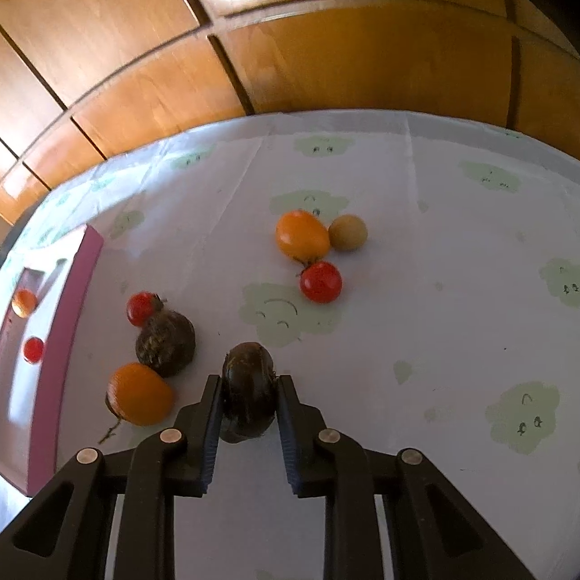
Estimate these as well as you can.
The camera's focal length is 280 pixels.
width of the dark purple fruit at [248, 369]:
2 centimeters.
foreground pick, the orange fruit at [303, 239] vs the dark purple fruit at [248, 369]:
The dark purple fruit.
measured depth of the red tomato at [321, 282]:
16 centimeters.
